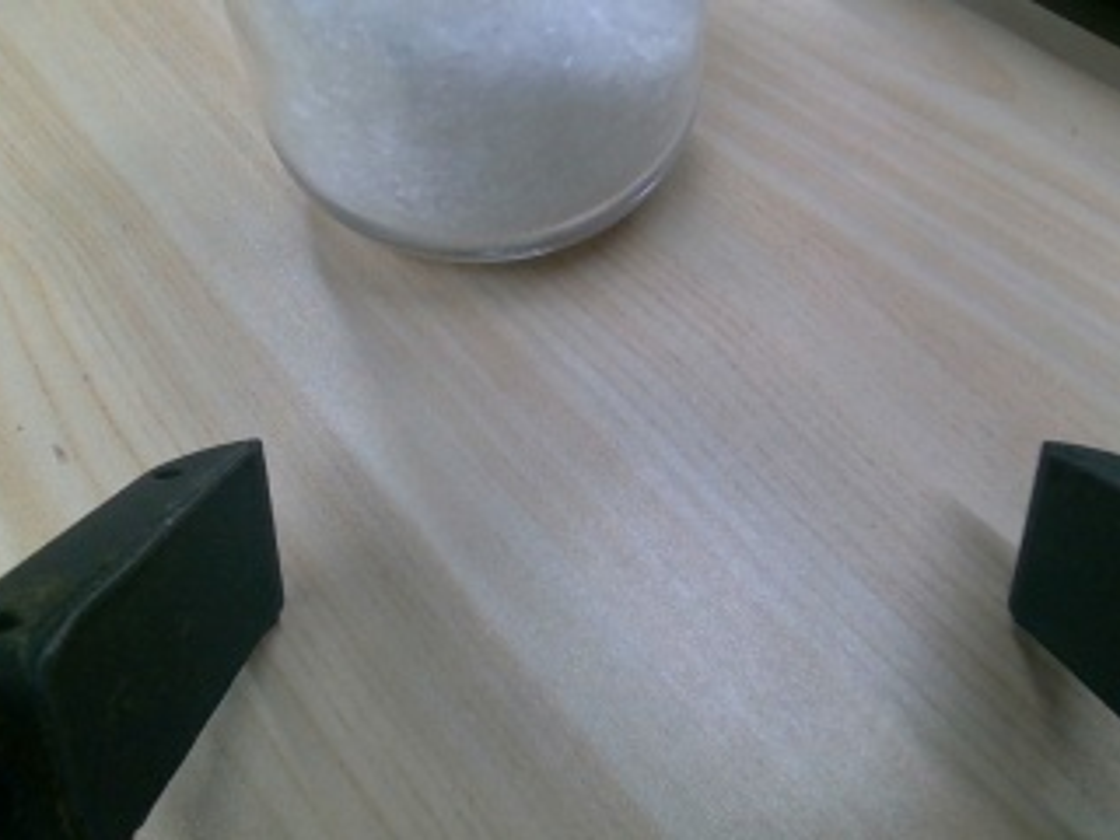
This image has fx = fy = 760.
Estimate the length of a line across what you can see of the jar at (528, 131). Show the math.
Actual size ≈ 8.2 cm
Edge pixels: (271, 131), (687, 131)
Size in the image = 687 − 271 = 416 px
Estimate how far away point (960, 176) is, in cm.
18.0
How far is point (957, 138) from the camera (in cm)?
18.6
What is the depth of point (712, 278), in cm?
16.7
